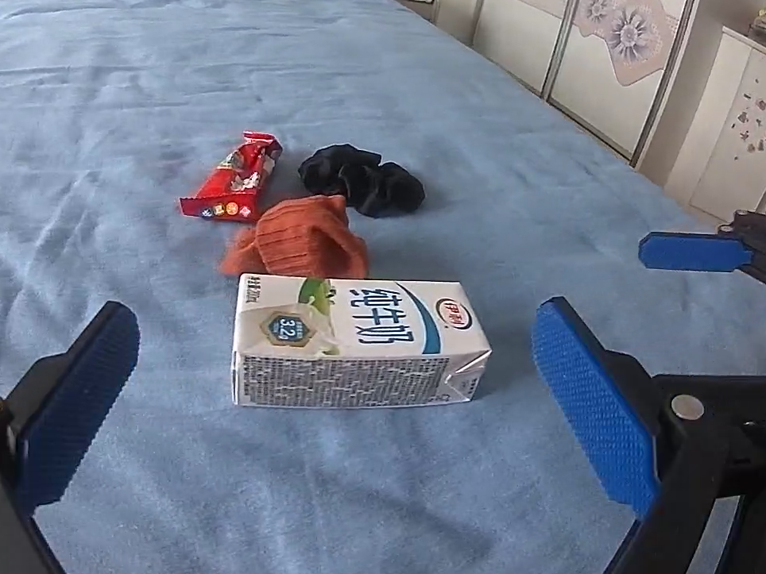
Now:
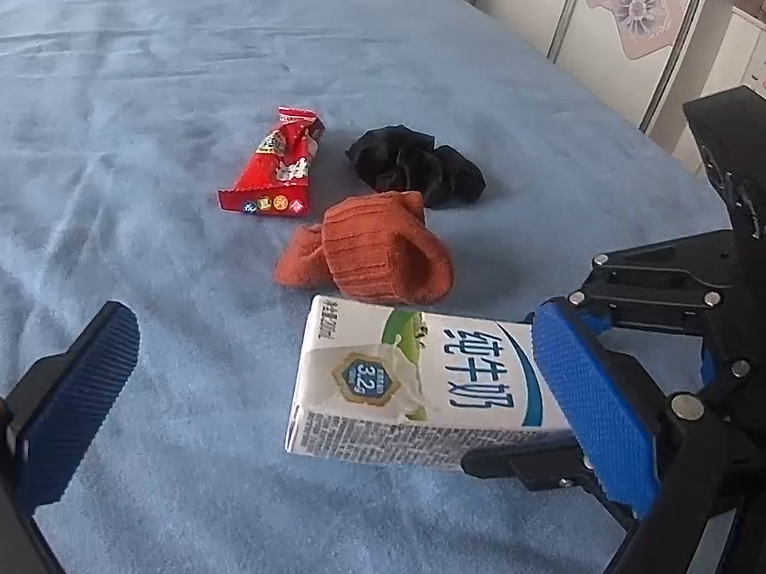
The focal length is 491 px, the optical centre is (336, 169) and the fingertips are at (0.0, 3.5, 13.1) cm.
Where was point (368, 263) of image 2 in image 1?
[293, 253]
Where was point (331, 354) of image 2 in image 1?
[258, 313]
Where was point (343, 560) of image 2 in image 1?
[247, 497]
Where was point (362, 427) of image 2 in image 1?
[289, 365]
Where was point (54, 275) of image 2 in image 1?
[40, 263]
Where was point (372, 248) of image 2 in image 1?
[295, 239]
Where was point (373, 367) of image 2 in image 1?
[292, 320]
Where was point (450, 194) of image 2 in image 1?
[386, 204]
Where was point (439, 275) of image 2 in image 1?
[355, 265]
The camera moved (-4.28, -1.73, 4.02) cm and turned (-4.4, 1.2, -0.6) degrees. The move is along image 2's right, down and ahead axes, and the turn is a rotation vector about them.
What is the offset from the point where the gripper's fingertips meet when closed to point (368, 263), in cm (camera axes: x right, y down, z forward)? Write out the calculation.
In image 1: (293, 253)
Lens distortion: small
Without the rotation = (293, 253) rotated by (4.4, -1.2, 0.6) degrees = (282, 214)
Shift in x = 282 - 368 = -86 px
Pixels from centre = 282 - 336 = -54 px
Depth = (focal length * move right - pixels from centre * move ahead) / shift = (491 * (-4.28) - (-54) * 4.02) / (-86) = (-2101.48 - (-217.08)) / (-86) = -1884.4 / (-86) = 21.9 cm
Right of the camera = (x - centre x) * depth / focal length = (368 - 336) * 21.9 / 491 = 1.4 cm
Down from the camera = (y - centre y) * depth / focal length = (263 - 169) * 21.9 / 491 = 4.2 cm
From the fingertips = (right, down, depth) - fingertips = (1.4, 4.2, 21.9) - (0.0, 3.5, 13.1) = (1.4, 0.7, 8.8) cm
Is that point where the fingertips would close? no
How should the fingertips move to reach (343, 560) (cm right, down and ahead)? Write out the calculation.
In image 1: (247, 497)
Lens distortion: too large to triangulate
Depth by eye ~ 12.8 cm
Right of the camera ~ 0.2 cm
Down from the camera ~ 13.4 cm
From the fingertips = (right, down, depth) - fingertips = (0.2, 13.4, 12.8) - (0.0, 3.5, 13.1) = (0.2, 9.9, -0.3) cm
Is that point where the fingertips would close? no
